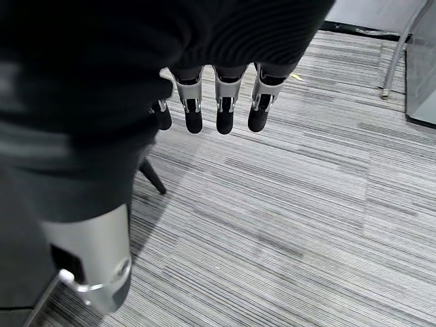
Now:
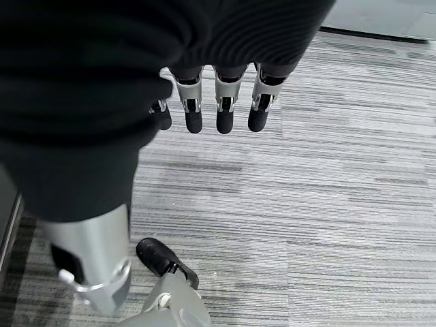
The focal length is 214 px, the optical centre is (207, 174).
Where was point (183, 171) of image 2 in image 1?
[237, 235]
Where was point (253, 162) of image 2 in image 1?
[319, 253]
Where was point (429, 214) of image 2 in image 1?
out of view
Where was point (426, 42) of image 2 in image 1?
out of view
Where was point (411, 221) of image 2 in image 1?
out of view
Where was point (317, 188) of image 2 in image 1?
[397, 315]
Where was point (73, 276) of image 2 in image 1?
on the gripper
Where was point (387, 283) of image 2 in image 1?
out of view
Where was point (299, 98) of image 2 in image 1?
[392, 194]
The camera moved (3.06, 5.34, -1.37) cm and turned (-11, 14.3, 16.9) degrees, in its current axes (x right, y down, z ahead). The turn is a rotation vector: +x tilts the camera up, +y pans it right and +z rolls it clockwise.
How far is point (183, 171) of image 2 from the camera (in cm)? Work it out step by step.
Same point in image 1: (237, 235)
Lens distortion: small
With the camera's turn undone = (237, 235) rotated by (11, -14.3, -16.9) degrees = (194, 189)
Disparity in y = 189 - 171 = 18 px
Pixels from centre = 189 - 174 = 15 px
Depth = (focal length × move down - pixels from centre × move ahead) / disparity = (214 × 5.34 - 15 × (-1.37)) / 18 = (1142.76 - (-20.55)) / 18 = 1163.31 / 18 = 64.6 cm
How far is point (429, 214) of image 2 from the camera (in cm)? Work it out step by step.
Same point in image 1: out of view, so can't triangulate
Depth by eye ≈ 61.3 cm
